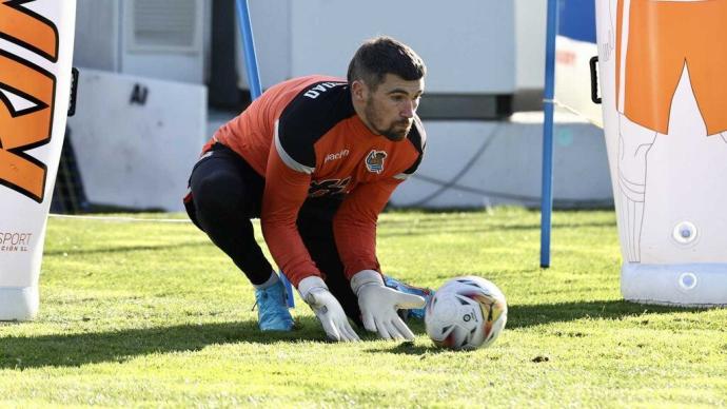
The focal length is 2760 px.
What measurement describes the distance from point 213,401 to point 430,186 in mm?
21427

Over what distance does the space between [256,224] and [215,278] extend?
7.41 m

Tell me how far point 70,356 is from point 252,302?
3.70 metres

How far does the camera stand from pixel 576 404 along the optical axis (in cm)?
726

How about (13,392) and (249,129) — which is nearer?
(13,392)

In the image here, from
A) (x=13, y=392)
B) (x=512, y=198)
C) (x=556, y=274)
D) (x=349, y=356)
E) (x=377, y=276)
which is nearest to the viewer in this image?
(x=13, y=392)

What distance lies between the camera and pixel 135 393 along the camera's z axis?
24.7 ft

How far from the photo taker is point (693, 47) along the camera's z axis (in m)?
11.9

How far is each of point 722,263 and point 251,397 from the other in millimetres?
4838

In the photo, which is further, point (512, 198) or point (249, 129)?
point (512, 198)

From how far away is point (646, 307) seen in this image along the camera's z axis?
39.1ft

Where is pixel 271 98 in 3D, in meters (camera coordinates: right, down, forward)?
(-0.36, -0.42, 10.91)

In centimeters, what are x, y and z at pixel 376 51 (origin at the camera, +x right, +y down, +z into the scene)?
(5, -55, 987)

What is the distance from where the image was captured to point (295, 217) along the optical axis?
10.5 m

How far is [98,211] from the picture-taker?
25312 millimetres

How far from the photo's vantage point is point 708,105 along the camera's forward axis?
38.7 feet

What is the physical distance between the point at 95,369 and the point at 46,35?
9.03 feet

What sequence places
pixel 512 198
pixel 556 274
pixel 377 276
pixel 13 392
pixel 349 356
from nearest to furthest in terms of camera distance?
pixel 13 392 → pixel 349 356 → pixel 377 276 → pixel 556 274 → pixel 512 198

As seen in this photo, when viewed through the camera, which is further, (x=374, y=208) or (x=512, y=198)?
(x=512, y=198)

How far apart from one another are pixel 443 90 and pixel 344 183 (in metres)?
17.9

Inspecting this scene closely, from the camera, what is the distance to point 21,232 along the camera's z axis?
35.8 ft

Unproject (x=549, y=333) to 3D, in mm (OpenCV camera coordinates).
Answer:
(692, 480, 10258)

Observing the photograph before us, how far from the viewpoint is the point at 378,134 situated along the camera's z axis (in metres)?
10.1
